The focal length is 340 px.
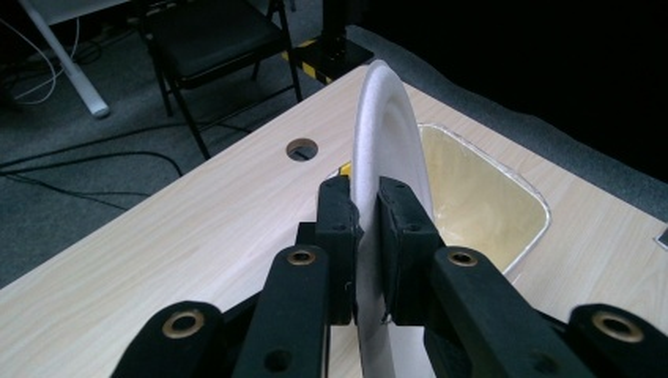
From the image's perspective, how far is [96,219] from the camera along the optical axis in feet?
4.003

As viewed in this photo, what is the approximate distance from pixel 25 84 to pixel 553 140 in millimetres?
2490

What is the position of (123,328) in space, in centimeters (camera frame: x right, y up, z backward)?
(-22.9, -15.4, -37.2)

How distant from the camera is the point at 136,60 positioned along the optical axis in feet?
6.047

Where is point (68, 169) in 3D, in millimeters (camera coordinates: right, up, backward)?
(-1065, 77, -1365)

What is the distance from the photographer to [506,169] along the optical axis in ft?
1.045

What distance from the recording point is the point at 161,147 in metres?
1.442

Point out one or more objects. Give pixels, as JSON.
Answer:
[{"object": "plate", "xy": [382, 128]}]

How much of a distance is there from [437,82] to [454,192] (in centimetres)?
139.6

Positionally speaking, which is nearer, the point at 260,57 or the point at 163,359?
the point at 163,359

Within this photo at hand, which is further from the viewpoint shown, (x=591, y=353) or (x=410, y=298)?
(x=410, y=298)

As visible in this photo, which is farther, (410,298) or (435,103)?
(435,103)

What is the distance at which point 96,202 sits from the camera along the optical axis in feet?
4.160

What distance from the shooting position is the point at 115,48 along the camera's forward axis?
6.301 ft

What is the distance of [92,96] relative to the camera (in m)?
1.573

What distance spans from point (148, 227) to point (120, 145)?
1.216m

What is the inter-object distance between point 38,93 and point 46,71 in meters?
0.188

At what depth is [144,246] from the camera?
0.434m
